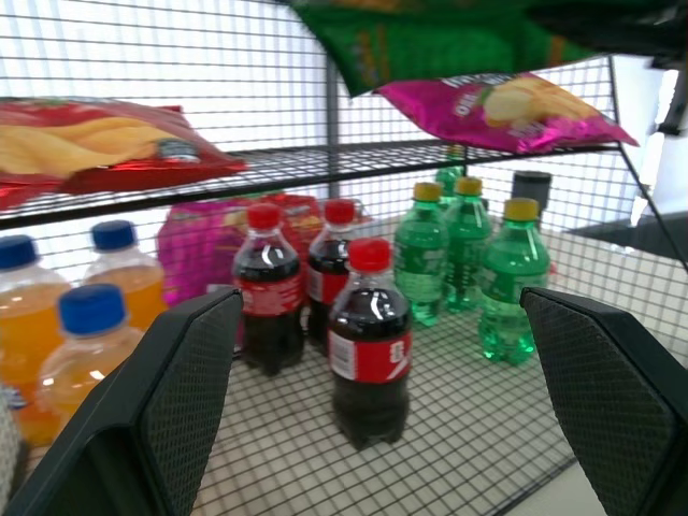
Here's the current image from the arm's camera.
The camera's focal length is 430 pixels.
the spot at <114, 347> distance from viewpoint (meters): 0.213
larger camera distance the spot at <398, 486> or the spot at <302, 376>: spot at <302, 376>
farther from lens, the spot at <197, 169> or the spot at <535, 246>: spot at <535, 246>
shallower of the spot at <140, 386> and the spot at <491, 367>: spot at <140, 386>
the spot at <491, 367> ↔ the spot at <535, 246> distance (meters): 0.126
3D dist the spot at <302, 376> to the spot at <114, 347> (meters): 0.214
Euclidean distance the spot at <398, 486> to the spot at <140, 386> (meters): 0.272
